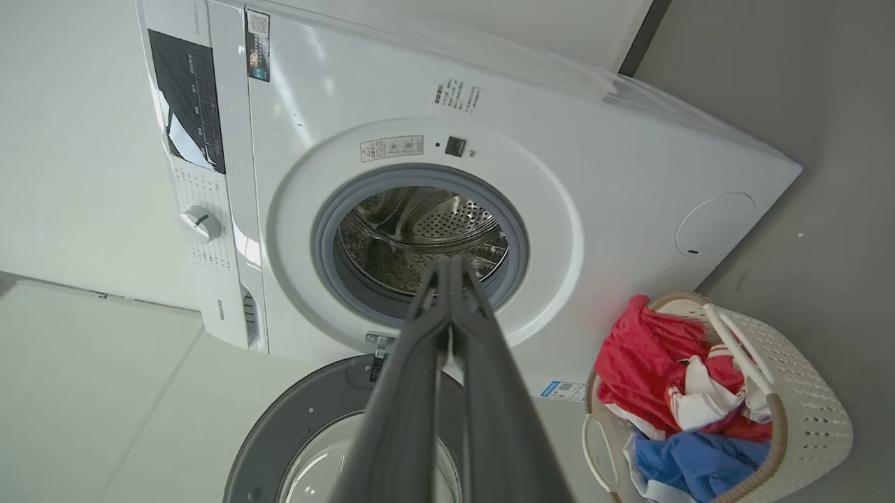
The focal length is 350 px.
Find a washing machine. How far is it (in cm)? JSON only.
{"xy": [387, 142], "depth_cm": 43.6}
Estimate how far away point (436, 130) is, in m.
0.427
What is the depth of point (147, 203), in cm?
116.4
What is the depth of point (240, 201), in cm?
47.8
